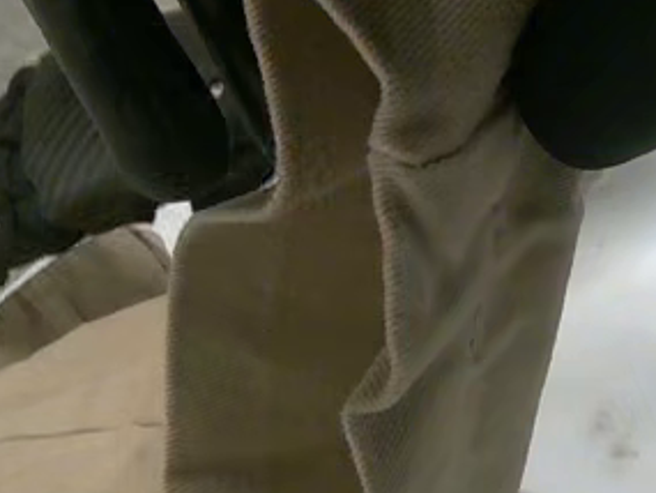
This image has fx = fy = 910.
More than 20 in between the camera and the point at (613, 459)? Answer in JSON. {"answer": false}
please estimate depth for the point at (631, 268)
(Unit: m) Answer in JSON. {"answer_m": 0.359}
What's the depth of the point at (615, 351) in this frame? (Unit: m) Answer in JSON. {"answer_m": 0.330}
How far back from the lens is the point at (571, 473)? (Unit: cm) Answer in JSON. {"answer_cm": 29.8}
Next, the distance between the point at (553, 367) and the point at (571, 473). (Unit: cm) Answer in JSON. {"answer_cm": 5.3}
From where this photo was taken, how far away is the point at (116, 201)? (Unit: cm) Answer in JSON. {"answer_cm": 35.2}
